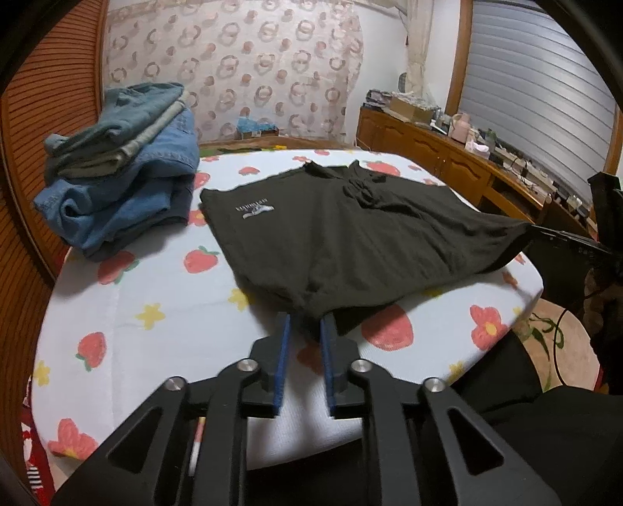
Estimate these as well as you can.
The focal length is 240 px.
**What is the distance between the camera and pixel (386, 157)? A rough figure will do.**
21 inches

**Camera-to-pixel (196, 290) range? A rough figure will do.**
8 inches

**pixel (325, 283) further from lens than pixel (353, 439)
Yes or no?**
Yes

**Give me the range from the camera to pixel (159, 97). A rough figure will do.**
9 inches

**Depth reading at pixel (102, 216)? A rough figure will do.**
7 inches

